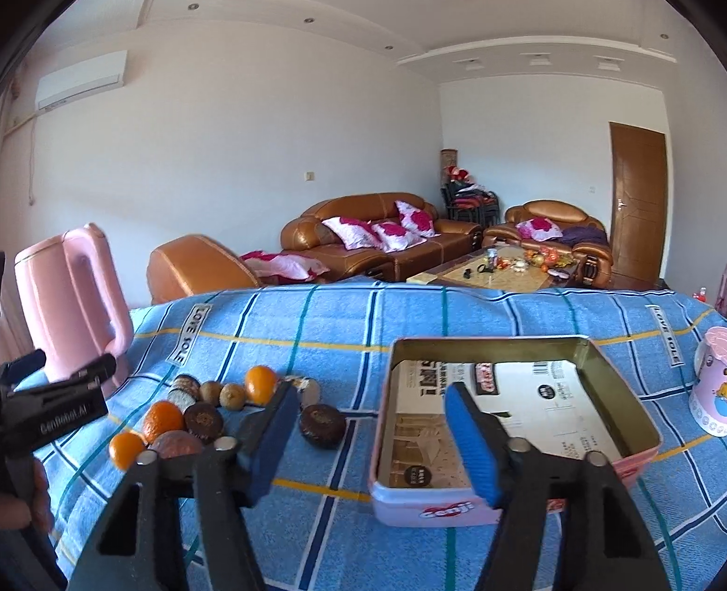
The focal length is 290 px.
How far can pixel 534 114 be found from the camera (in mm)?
2918

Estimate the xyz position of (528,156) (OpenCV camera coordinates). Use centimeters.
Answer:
(229.1, -199.4, 320.5)

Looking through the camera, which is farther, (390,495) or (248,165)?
(248,165)

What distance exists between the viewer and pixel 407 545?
11.9cm

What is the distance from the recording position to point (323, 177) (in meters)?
2.695

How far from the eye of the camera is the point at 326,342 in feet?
0.997

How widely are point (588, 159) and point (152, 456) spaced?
441.5 cm

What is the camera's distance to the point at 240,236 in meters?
2.240

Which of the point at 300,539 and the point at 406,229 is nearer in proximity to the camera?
the point at 300,539

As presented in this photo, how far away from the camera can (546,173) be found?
10.212 ft

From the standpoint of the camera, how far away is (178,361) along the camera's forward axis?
0.299 metres

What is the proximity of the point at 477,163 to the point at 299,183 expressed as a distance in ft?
9.080

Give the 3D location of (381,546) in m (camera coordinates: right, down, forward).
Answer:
(0.009, 0.145, 0.119)

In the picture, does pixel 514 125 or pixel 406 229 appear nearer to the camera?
pixel 406 229

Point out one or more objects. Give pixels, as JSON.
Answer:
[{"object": "tin", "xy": [619, 387]}]

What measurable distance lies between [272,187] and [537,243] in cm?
268.8

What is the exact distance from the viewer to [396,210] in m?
3.030

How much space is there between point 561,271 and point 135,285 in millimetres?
2982
